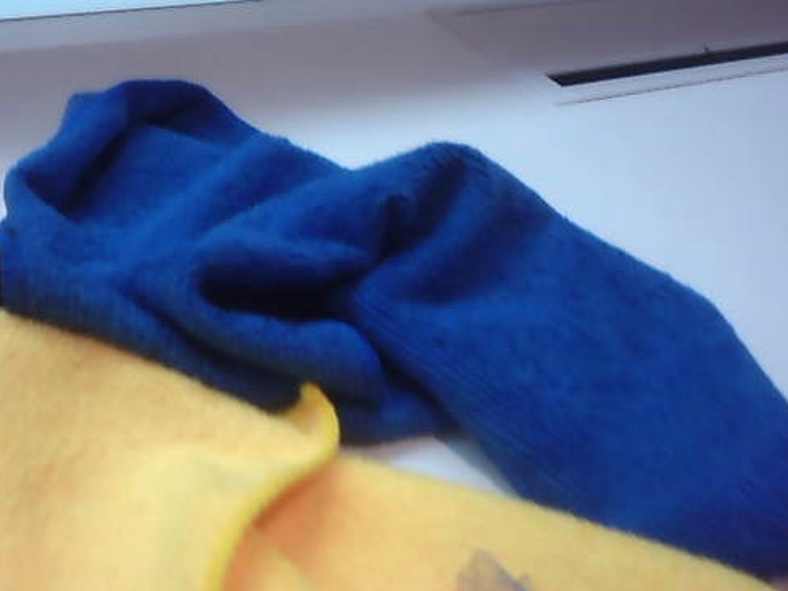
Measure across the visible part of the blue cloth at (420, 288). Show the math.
True size ~ 8.8 cm
Edges: (371, 439), (466, 149)
Size in pixels = sqrt((466 - 371)**2 + (439 - 149)**2) = 305 px
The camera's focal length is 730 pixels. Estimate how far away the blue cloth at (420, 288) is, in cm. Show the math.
Depth = focal length * true size / size in pixels = 730 * 8.8 / 305 = 21.1 cm
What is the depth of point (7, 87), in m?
0.315
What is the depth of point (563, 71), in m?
0.379
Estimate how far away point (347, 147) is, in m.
0.306
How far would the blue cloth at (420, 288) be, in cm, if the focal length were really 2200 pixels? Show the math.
Depth = focal length * true size / size in pixels = 2200 * 8.8 / 305 = 63.5 cm
